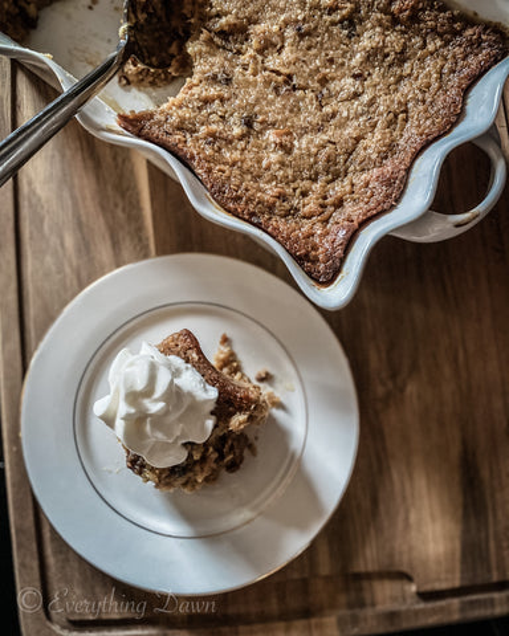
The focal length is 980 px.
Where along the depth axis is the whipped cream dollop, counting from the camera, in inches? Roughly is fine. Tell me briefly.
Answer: Close to 18 in.
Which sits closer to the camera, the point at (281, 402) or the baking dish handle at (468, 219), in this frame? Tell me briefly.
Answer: The baking dish handle at (468, 219) is closest.
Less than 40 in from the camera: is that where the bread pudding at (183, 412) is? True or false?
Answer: True
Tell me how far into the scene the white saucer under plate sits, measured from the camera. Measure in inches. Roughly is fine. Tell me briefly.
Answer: Estimated at 19 in.
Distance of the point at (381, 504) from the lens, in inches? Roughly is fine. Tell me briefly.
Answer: Somewhere near 20 in.
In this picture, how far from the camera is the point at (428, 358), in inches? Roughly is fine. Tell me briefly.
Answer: 20 in, roughly.
